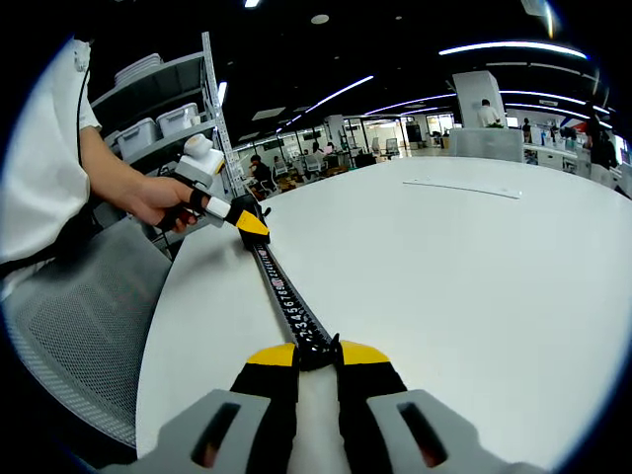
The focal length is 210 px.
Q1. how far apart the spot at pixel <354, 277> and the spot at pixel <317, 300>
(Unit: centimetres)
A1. 4.2 cm

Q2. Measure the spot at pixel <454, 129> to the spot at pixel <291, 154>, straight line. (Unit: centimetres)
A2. 546.0 cm

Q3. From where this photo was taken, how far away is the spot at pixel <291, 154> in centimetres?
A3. 566.6 cm

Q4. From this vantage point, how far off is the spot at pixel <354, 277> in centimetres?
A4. 19.5 cm

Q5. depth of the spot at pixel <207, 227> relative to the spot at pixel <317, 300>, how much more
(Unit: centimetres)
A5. 44.1 cm

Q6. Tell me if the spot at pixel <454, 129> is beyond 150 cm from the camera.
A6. No

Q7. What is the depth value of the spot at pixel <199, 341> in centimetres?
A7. 15.6 cm

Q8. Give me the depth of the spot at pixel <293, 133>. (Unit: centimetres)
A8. 549.9 cm

